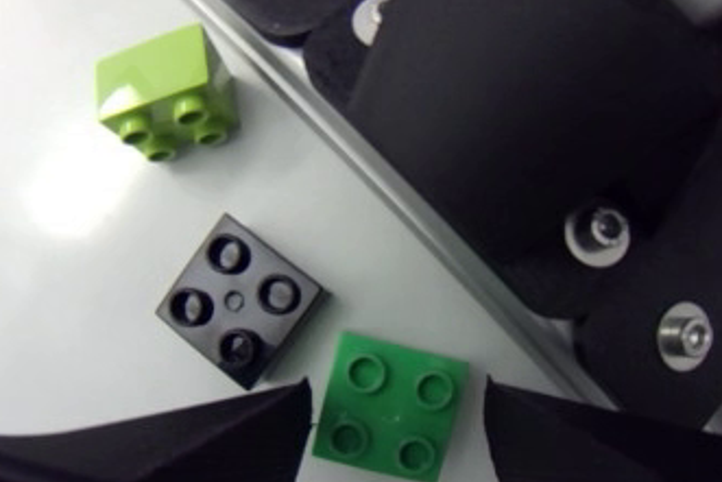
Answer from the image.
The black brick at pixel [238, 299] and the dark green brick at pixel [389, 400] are 4.3 cm apart.
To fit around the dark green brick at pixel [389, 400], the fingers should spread 3.1 cm.
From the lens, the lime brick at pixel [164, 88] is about 10.7 cm away.
